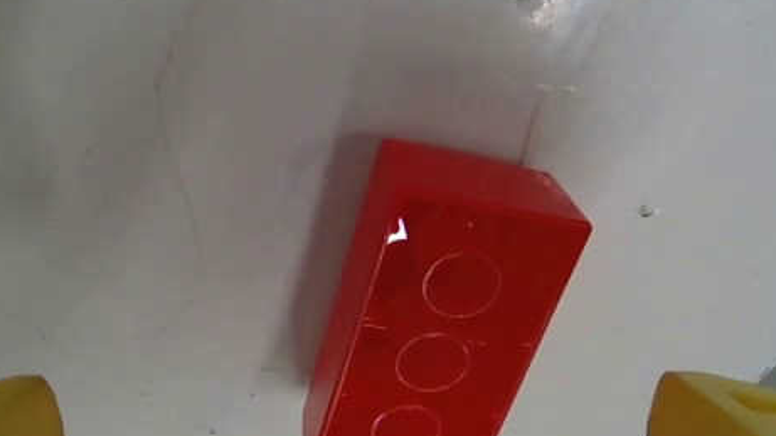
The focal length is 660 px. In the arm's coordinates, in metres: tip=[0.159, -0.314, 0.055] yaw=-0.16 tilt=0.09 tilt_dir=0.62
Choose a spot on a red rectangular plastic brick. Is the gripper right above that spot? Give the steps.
Red rectangular plastic brick: pixel (443, 325)
Spot straight below the gripper: (346, 338)
Error right in the picture ≈ 0.016 m
Error up in the picture ≈ 0.002 m
Picture right, in the arm's axes = (cos(yaw), sin(yaw)) = (cos(-0.16), sin(-0.16)) = (0.987, -0.159)
Picture up, in the arm's axes = (-sin(yaw), cos(yaw)) = (0.159, 0.987)
Move = error right · picture right + error up · picture up = 0.016 · (0.987, -0.159) + 0.002 · (0.159, 0.987) = (0.016, -0.001) m
Target = tip + move = (0.159, -0.314) + (0.016, -0.001) = (0.175, -0.315) m
Length of the move = √(0.016² + (-0.001)²) = 0.016 m
Lined up (within 0.02 m)? 0.016 < 0.02, so yes
